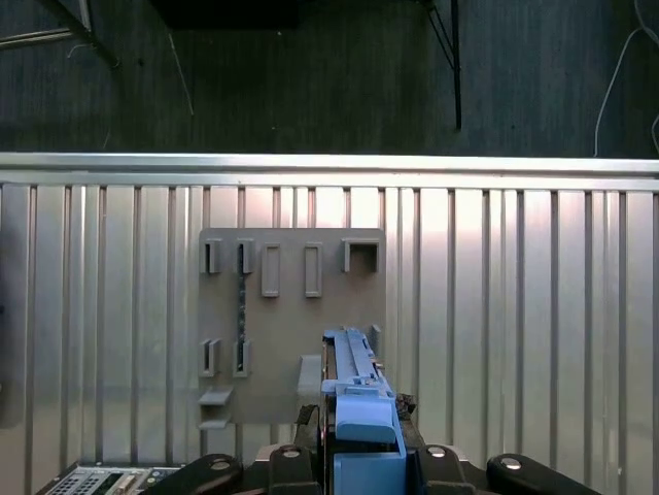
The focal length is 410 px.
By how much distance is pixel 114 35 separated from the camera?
128.9 centimetres

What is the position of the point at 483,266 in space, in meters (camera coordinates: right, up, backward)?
(0.175, -0.016, -0.462)

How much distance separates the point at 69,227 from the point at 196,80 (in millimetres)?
982

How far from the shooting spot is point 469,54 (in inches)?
50.85

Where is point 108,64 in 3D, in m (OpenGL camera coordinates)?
(-0.690, 0.586, -1.259)

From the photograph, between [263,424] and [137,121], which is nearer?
[263,424]

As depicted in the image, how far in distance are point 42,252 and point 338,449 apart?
0.47m

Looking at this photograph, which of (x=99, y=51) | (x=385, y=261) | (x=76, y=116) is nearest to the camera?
(x=385, y=261)

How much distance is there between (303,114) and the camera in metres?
1.28

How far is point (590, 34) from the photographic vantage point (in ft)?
4.28

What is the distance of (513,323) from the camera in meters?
0.46

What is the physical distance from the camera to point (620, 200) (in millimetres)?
467

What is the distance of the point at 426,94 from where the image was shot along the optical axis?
50.62 inches

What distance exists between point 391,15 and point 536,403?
1.24 meters

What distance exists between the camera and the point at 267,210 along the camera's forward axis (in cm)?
46.0

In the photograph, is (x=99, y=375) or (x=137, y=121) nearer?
(x=99, y=375)

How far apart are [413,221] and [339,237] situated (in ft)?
0.29

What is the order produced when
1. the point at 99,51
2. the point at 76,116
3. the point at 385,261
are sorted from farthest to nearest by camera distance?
1. the point at 76,116
2. the point at 99,51
3. the point at 385,261

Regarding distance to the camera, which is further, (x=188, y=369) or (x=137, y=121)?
(x=137, y=121)

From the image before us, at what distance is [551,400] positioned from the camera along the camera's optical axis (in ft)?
1.51

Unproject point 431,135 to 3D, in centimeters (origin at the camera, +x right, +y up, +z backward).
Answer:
(32.3, 36.8, -128.3)

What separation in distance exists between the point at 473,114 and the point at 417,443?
1339 mm

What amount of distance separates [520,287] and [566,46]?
1224 mm
